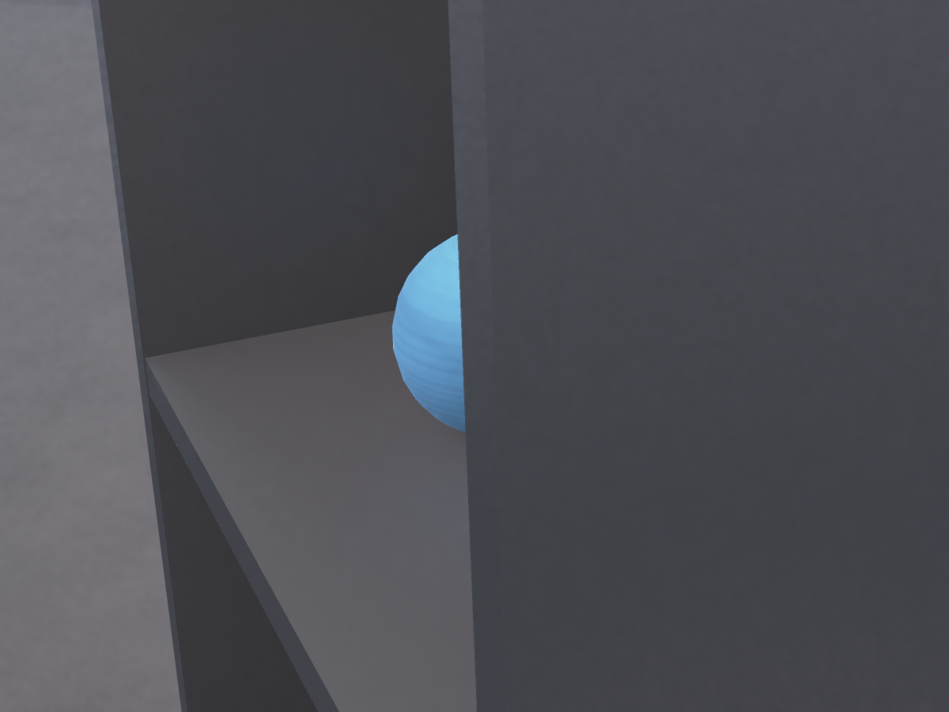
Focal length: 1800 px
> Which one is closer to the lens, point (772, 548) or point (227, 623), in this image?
point (772, 548)
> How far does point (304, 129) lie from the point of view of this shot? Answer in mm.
about 526 millimetres
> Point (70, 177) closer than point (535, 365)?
no
